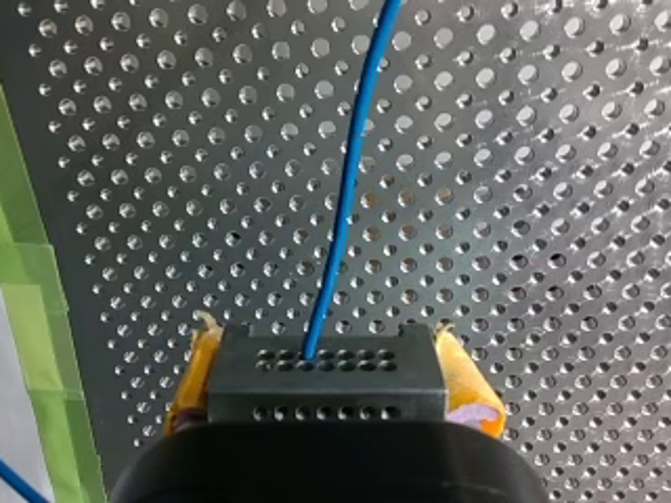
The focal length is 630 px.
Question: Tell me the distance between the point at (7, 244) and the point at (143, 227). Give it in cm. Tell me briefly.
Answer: Straight-line distance, the point at (7, 244) to the point at (143, 227): 8.8 centimeters.

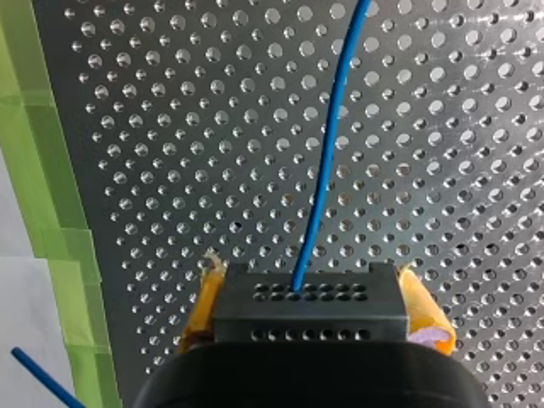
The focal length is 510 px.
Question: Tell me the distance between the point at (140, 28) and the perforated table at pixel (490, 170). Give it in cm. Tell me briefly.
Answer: Straight-line distance, the point at (140, 28) to the perforated table at pixel (490, 170): 24.4 centimeters.

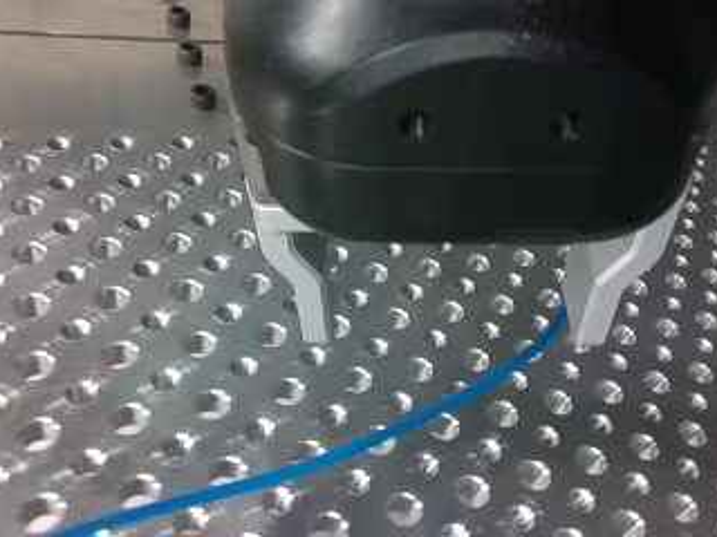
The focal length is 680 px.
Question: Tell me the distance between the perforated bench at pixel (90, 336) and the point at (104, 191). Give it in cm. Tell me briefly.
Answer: Straight-line distance, the perforated bench at pixel (90, 336) to the point at (104, 191): 5.9 centimeters.

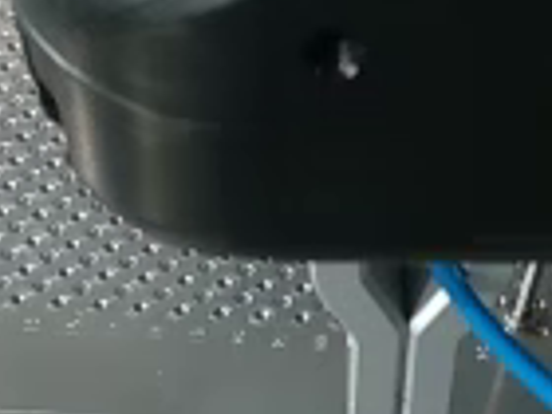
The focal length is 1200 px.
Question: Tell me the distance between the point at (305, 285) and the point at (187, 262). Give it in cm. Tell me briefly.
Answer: Straight-line distance, the point at (305, 285) to the point at (187, 262): 6.2 centimeters.

